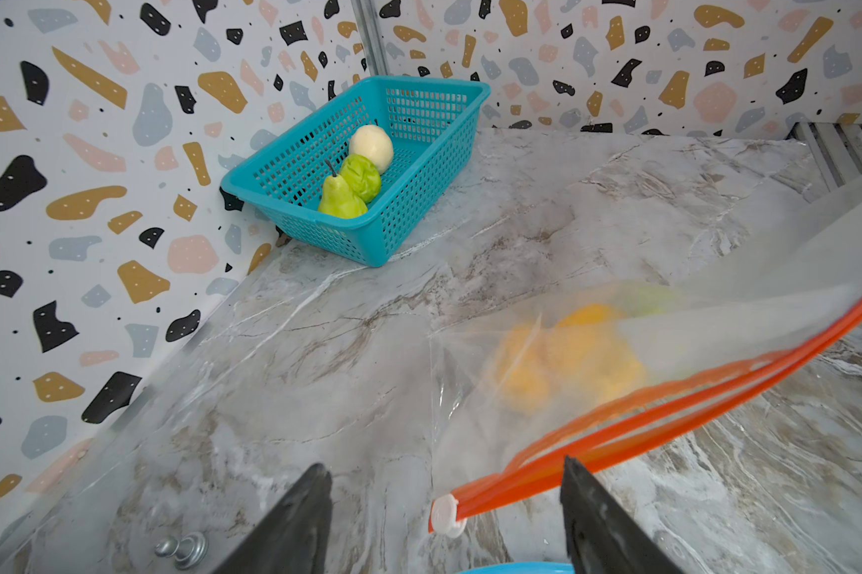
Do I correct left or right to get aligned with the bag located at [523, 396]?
right

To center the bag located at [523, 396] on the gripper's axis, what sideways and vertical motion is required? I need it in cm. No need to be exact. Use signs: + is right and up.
(7, -15)

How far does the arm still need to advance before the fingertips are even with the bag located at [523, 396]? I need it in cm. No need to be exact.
18

